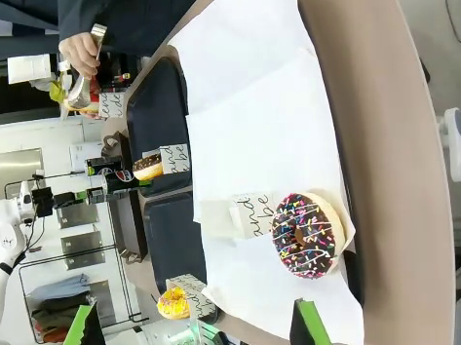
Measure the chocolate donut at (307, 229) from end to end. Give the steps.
Real span: about 9.1 cm
Opposite edges: (291, 194), (325, 274)
Span in the image = sqrt((325 - 291)^2 + (274 - 194)^2) = 87 px
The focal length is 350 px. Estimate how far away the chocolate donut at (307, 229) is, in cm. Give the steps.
Depth = focal length * real span / span in the image = 350 * 9.1 / 87 = 36.6 cm
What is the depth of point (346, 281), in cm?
31.6
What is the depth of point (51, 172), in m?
4.285
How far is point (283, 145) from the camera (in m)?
0.389
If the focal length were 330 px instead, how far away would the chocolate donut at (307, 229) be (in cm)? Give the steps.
Depth = focal length * real span / span in the image = 330 * 9.1 / 87 = 34.5 cm
